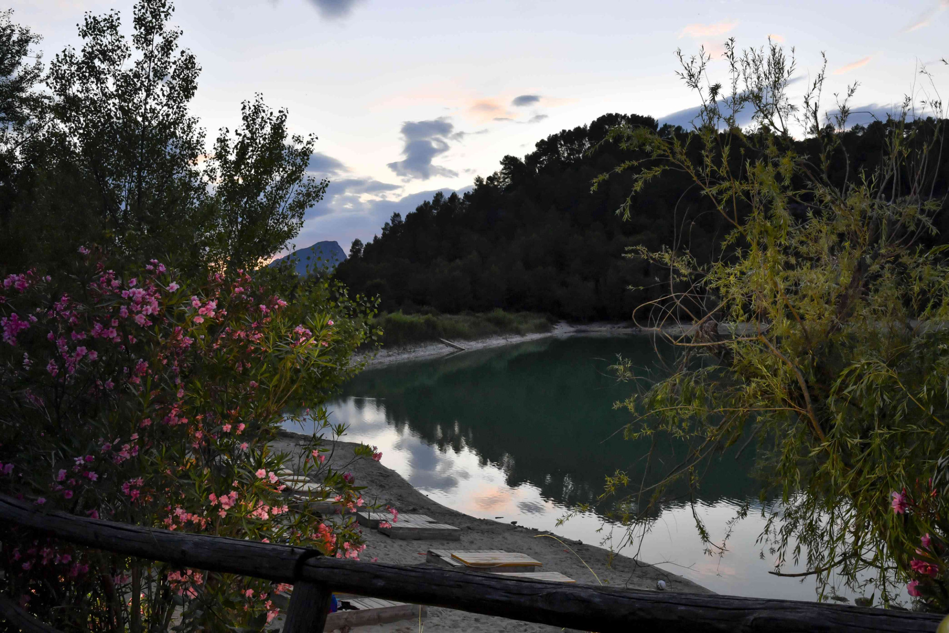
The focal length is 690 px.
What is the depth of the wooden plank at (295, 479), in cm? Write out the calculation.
Endpoints: (279, 478), (317, 483)
Real span ≈ 22.7 cm
Span in the image = √((317 − 279)² + (483 − 478)²) = 38 px
Distance = focal length × real span / span in the image = 690 × 22.7 / 38 = 412.2 cm
